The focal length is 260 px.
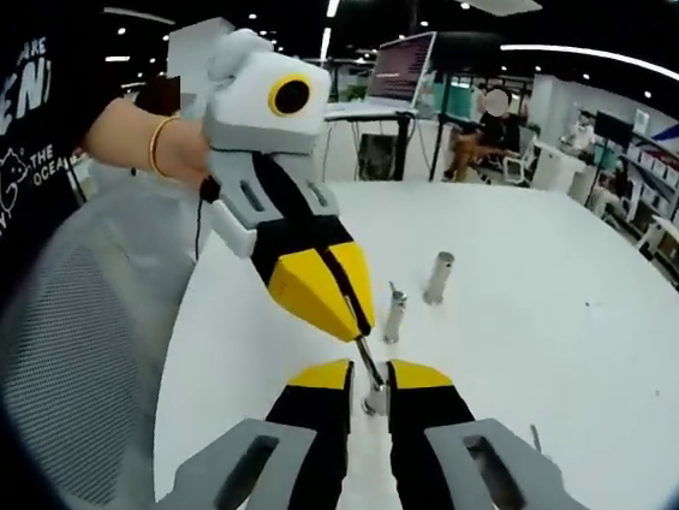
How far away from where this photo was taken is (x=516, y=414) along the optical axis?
0.528 ft

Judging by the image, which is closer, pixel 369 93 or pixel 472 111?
pixel 369 93

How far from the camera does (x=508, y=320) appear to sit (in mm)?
256

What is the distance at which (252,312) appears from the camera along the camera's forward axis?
274 mm

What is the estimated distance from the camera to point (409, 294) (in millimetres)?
301

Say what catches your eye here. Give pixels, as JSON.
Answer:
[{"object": "thin cotter pin", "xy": [368, 360]}]

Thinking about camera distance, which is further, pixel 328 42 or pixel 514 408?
pixel 328 42

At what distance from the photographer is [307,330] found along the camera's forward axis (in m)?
0.258

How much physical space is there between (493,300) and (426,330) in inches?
4.47

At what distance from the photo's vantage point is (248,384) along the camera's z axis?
0.202 meters

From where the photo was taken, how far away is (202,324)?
9.98 inches

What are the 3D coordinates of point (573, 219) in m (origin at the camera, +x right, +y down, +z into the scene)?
(0.700, -0.102, 0.517)

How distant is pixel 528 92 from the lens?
350.7 cm

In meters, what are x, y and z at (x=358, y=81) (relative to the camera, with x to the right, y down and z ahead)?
(0.311, -3.302, 4.033)

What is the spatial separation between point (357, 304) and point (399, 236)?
306mm

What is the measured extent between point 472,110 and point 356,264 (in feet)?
6.216

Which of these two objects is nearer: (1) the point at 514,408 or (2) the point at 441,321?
(1) the point at 514,408

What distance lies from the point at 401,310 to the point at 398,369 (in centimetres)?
11.6
